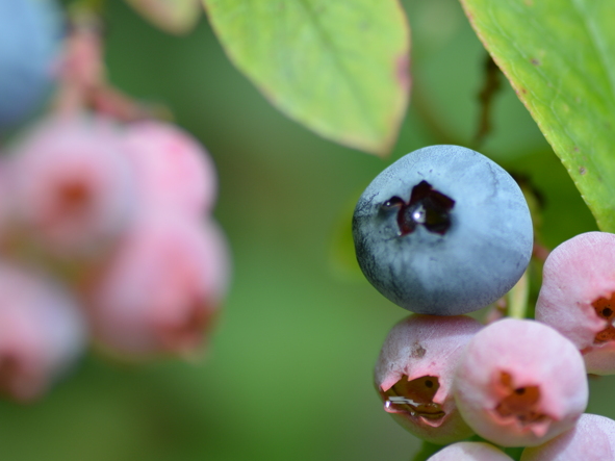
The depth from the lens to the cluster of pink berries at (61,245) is 3 inches.
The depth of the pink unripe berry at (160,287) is 3 inches.
